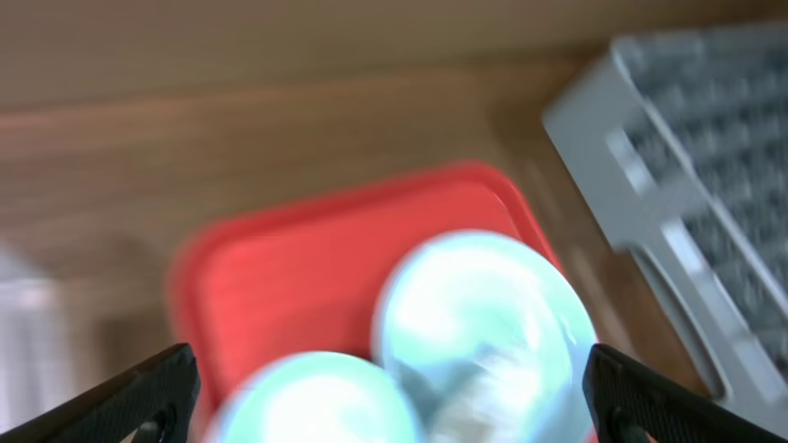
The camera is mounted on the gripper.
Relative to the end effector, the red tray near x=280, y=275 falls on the left.
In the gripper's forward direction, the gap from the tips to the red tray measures 18.4 centimeters.
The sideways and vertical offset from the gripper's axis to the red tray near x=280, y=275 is 8.7 centimeters left and 9.7 centimeters down.
